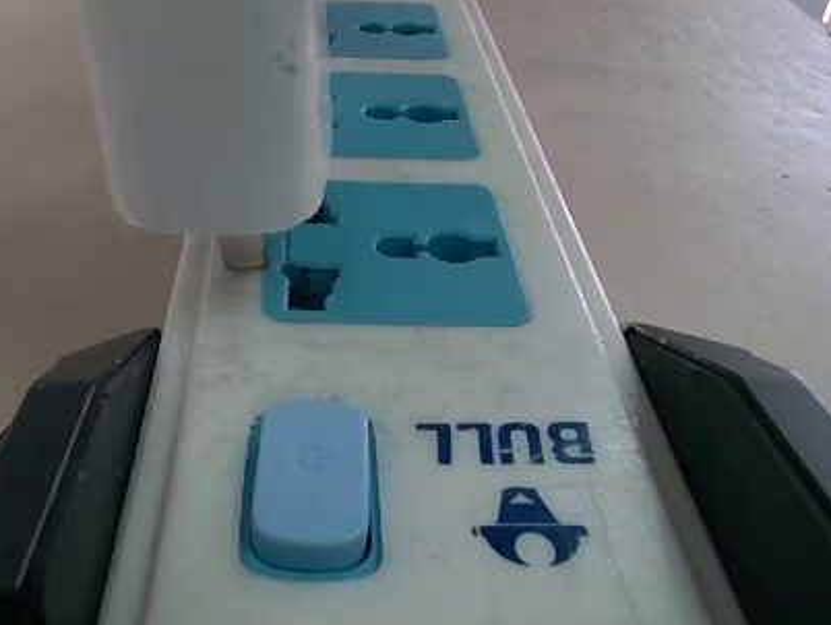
How wide does the hand have to open to take the blue switch near (309, 485) (mm)? That'd be about 13 mm.
Taking depth into account, what's the distance between the outlet near (402, 251) and the white charger near (197, 15) (mm)? It comes to 54 mm.
Guess how far the blue switch near (309, 485) is from the lens. Report lengths in mm. The camera is 76 mm from the blue switch near (309, 485).
closest to cam between the white charger near (197, 15) and the outlet near (402, 251)? Should be the white charger.
